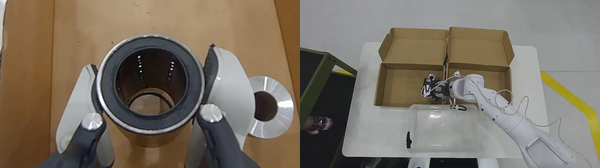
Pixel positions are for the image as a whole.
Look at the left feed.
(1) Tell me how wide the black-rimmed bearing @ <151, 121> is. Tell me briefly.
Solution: roughly 0.052 m
